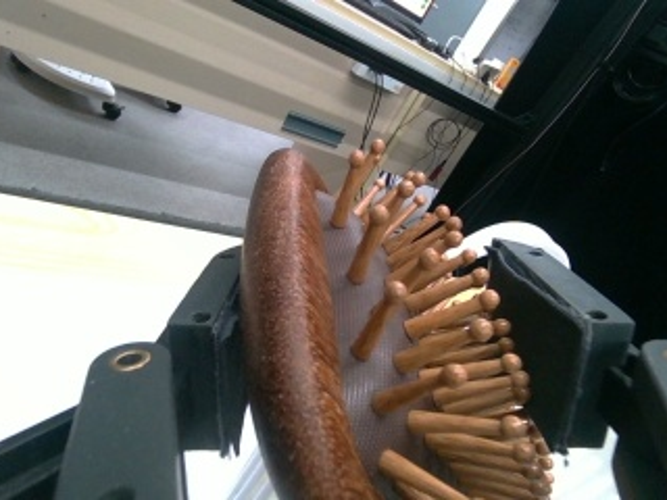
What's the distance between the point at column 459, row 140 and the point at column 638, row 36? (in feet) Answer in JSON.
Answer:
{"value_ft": 1.9}
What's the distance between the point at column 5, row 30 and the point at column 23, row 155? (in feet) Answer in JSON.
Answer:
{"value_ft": 1.2}
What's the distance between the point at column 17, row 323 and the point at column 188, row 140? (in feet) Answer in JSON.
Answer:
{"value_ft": 5.5}
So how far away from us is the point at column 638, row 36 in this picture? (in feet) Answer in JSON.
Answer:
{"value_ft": 3.7}
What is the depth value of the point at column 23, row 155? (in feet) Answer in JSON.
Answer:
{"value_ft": 4.1}
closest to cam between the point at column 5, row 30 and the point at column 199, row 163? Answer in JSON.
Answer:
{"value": "point at column 5, row 30"}
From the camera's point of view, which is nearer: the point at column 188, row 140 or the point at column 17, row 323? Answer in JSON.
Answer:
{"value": "point at column 17, row 323"}
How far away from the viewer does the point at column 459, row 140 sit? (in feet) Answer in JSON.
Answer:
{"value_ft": 5.2}
